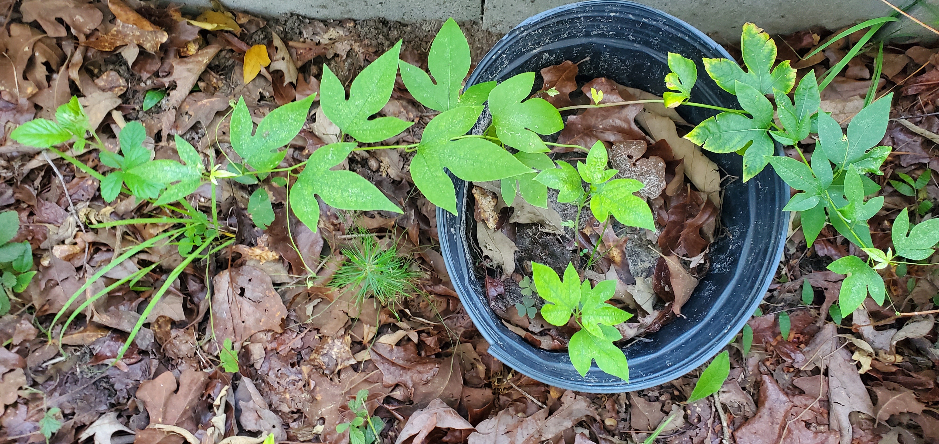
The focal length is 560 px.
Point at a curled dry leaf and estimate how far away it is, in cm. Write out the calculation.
Pixel: (685, 153)
Edge pixels: (644, 111), (719, 206)
Apparent span = sqrt((719 - 644)^2 + (206 - 111)^2) = 121 px
True span ≈ 12.3 cm
Depth = focal length * true span / apparent span = 560 * 12.3 / 121 = 56.9 cm
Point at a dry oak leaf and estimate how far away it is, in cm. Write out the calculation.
Pixel: (603, 119)
Edge pixels: (558, 138), (640, 104)
Apparent span = sqrt((640 - 558)^2 + (138 - 104)^2) = 89 px
True span ≈ 9.0 cm
Depth = focal length * true span / apparent span = 560 * 9.0 / 89 = 56.6 cm
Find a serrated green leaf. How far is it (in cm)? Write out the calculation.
Pixel: (457, 157)
Edge pixels: (410, 166), (507, 151)
Apparent span = sqrt((507 - 410)^2 + (166 - 151)^2) = 98 px
True span ≈ 6.9 cm
Depth = focal length * true span / apparent span = 560 * 6.9 / 98 = 39.4 cm
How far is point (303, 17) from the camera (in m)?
0.615
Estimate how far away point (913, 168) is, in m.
0.591
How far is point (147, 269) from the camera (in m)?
0.571
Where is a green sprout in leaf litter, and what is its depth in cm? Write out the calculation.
Pixel: (584, 317)
Edge pixels: (536, 262), (627, 380)
Apparent span = sqrt((627 - 536)^2 + (380 - 262)^2) = 149 px
True span ≈ 12.4 cm
Depth = focal length * true span / apparent span = 560 * 12.4 / 149 = 46.6 cm
